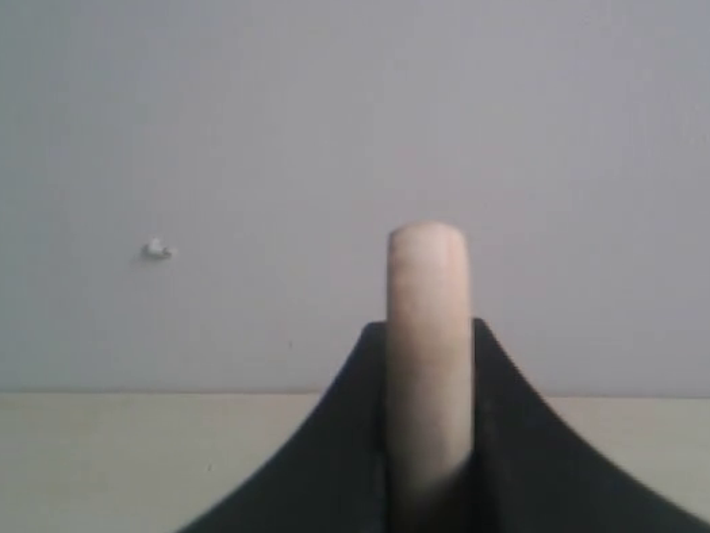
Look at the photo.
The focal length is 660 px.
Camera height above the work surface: 32.3 cm
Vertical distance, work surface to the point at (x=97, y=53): 27.0 cm
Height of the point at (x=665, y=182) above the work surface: 15.5 cm
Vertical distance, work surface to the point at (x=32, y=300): 8.9 cm
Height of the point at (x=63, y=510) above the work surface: 0.0 cm
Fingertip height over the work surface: 24.7 cm
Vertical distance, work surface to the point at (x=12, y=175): 19.3 cm
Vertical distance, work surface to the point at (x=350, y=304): 7.6 cm
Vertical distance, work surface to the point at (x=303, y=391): 0.0 cm
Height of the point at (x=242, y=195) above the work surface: 16.4 cm
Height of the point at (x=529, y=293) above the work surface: 8.1 cm
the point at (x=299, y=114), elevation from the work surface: 21.6 cm
